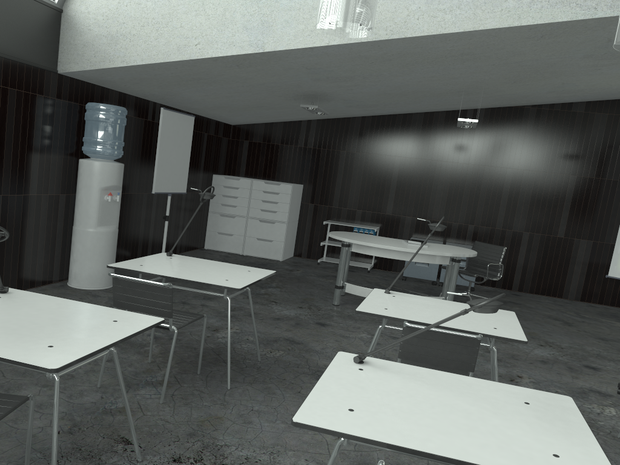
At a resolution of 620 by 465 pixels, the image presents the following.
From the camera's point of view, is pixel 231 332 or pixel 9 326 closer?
pixel 9 326

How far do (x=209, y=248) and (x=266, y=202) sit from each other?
3.86 feet

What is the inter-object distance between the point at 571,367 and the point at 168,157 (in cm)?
465

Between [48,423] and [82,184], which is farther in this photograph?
[82,184]

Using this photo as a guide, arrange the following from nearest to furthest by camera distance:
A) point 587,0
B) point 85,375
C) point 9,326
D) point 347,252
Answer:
point 9,326
point 85,375
point 587,0
point 347,252

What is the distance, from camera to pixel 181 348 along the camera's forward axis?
391 centimetres

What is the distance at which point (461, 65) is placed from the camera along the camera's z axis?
5053mm

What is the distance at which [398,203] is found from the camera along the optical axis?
26.8 ft

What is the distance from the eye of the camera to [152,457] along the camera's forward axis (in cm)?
249

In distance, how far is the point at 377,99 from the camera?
6782 millimetres

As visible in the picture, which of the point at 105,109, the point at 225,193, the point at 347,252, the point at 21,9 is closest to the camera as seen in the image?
the point at 21,9

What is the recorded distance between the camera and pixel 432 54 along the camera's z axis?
4.64m

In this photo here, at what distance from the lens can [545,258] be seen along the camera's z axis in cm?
771

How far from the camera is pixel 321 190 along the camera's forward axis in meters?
8.45

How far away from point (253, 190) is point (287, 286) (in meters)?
2.22

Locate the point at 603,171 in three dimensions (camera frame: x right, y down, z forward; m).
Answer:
(4.05, -0.85, 7.42)

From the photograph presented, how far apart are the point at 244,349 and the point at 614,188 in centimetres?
596

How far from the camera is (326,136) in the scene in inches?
330

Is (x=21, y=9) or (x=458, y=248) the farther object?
(x=458, y=248)

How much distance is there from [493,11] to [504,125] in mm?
4044

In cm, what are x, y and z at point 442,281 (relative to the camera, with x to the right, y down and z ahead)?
(186, 68, 755)

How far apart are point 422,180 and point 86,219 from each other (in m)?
4.87

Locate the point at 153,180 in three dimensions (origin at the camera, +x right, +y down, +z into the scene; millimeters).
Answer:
(-1764, -584, 6053)
